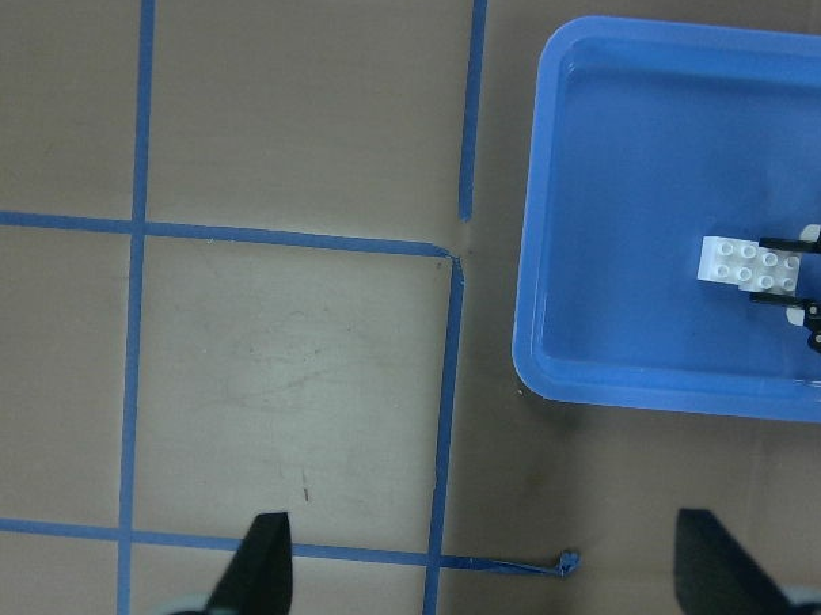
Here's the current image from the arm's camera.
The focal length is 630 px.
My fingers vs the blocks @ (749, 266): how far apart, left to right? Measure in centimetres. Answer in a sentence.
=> To line the gripper up with the blocks @ (749, 266), it needs to move 20.8cm to the right.
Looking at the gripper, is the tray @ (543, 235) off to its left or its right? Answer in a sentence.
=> Relative to the gripper, the tray @ (543, 235) is on the right.
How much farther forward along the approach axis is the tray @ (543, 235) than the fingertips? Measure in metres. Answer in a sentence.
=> The axial distance from the jaws to the tray @ (543, 235) is 0.289m.
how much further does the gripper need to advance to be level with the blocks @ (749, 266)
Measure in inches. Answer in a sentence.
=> In the pointing direction, the distance still to close between the jaws and the blocks @ (749, 266) is 11.7in.
